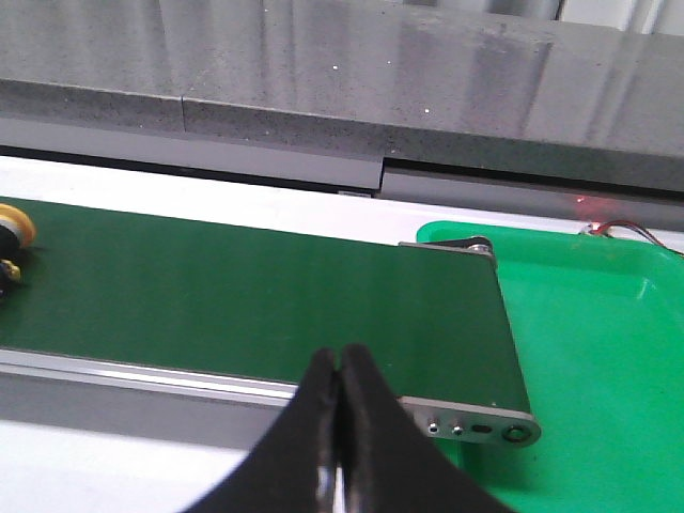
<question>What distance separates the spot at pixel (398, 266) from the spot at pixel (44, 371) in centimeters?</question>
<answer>24.3 cm</answer>
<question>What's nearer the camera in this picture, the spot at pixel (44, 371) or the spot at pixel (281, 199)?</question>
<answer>the spot at pixel (44, 371)</answer>
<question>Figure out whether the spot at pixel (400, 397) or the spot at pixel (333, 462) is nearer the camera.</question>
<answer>the spot at pixel (333, 462)</answer>
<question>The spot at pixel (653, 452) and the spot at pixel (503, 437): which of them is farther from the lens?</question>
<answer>the spot at pixel (653, 452)</answer>
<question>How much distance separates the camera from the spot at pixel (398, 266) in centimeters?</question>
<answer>40.3 cm</answer>
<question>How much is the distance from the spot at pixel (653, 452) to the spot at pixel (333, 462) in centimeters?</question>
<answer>38.0 cm</answer>
